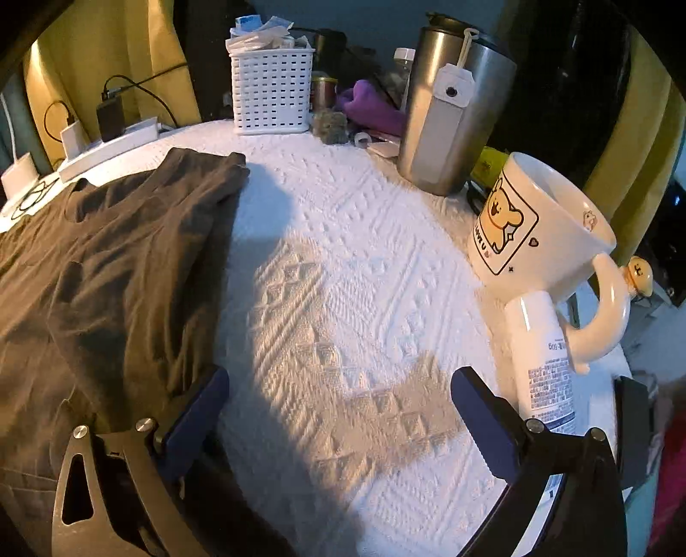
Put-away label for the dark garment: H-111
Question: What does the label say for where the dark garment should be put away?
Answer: The label for the dark garment says H-111.

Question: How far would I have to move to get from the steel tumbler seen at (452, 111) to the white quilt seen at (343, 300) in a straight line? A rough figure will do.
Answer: About 158 mm, straight-line.

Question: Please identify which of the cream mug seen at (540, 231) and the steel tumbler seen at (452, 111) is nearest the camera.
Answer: The cream mug is closer.

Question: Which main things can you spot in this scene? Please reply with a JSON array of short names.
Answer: ["dark garment", "white textured cloth", "white basket", "metal tumbler", "mug with cartoon print", "white bottle", "power strip", "yellow curtains"]

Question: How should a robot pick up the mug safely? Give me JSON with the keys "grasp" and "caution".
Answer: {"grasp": "hold it by the handle or gently around the body", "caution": "keep it upright in case there is liquid inside, and avoid knocking the white bottle beside it"}

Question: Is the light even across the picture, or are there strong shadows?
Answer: The light is uneven, with warm patches and clear shadows falling across the table.

